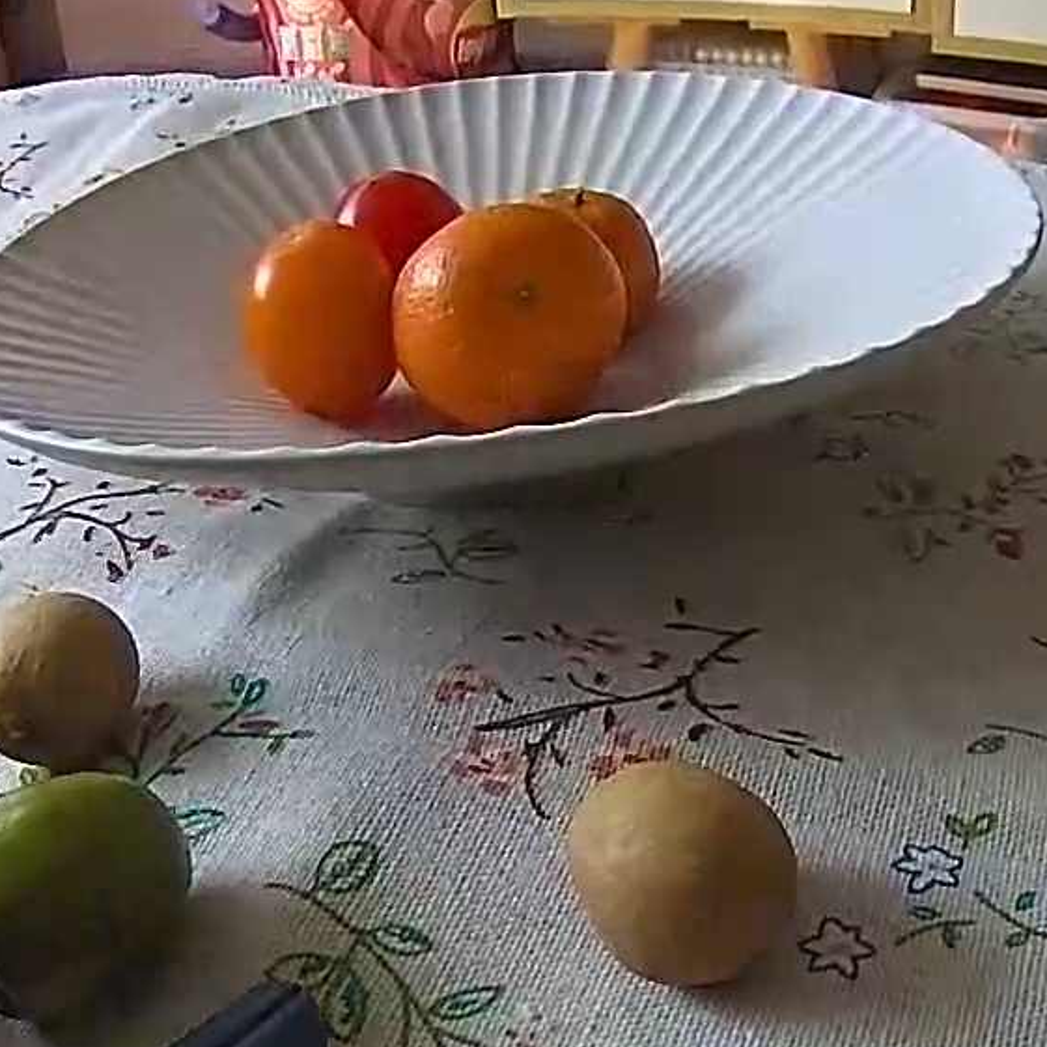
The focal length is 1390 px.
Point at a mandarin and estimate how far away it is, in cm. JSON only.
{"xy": [504, 297], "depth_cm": 22.6}
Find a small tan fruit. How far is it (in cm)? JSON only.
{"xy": [680, 861], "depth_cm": 15.0}
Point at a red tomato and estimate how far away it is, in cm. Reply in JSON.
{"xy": [389, 204], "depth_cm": 25.9}
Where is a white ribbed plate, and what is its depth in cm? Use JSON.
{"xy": [825, 230], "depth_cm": 27.4}
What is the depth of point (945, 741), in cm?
19.4
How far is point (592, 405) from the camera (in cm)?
24.6
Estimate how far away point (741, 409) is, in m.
0.177
